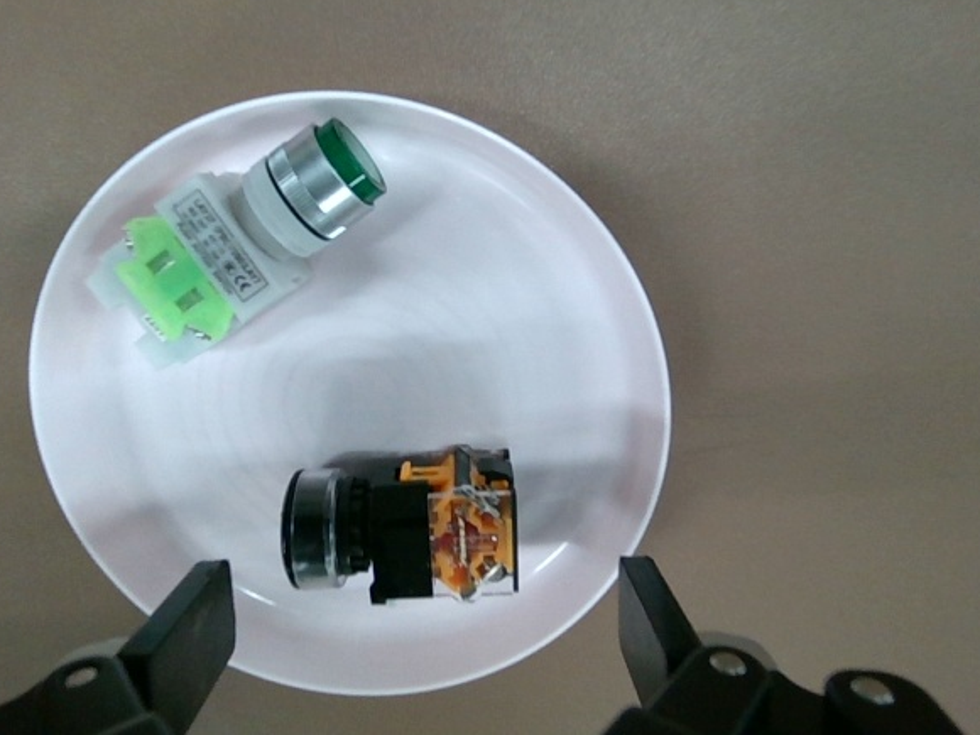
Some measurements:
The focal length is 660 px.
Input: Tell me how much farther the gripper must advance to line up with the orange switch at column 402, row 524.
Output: 0.021m
